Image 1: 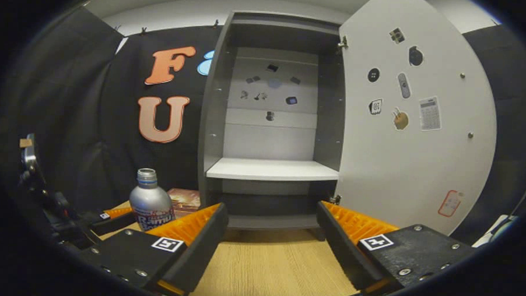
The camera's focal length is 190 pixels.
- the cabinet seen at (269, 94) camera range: 796 mm
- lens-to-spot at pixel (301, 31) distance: 558 mm
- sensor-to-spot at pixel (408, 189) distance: 229 mm
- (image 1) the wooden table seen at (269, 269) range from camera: 414 mm
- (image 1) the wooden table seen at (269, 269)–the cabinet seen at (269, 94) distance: 757 mm
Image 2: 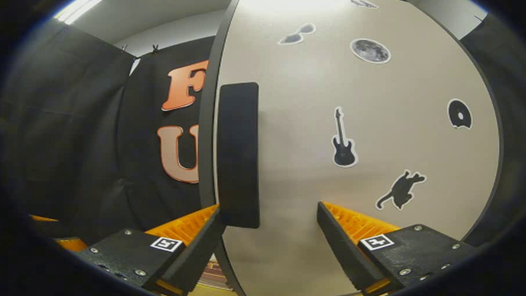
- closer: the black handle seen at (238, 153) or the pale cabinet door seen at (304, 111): the black handle
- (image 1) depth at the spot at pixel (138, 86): 900 mm
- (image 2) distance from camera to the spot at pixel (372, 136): 152 mm
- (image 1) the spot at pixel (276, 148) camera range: 816 mm
